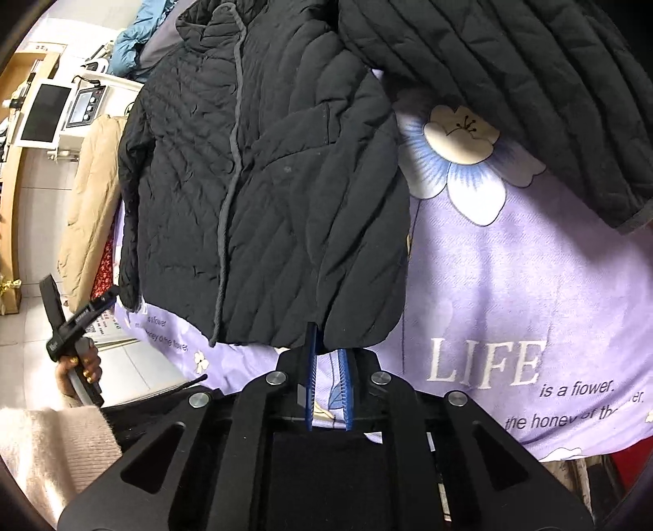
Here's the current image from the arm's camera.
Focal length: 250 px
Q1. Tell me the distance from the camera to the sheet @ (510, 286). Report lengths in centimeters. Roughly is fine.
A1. It's 14 centimeters away.

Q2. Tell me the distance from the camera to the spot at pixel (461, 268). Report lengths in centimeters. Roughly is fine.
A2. It's 17 centimeters away.

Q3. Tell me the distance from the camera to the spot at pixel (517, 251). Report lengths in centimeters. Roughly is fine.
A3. It's 14 centimeters away.

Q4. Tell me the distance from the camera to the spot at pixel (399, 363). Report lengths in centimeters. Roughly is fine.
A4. It's 19 centimeters away.

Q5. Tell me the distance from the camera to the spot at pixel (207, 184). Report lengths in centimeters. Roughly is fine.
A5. It's 29 centimeters away.

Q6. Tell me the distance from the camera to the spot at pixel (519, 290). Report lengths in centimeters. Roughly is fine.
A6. It's 14 centimeters away.

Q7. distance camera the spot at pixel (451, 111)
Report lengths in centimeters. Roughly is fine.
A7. 16 centimeters.

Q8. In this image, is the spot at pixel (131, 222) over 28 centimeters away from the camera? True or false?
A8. true

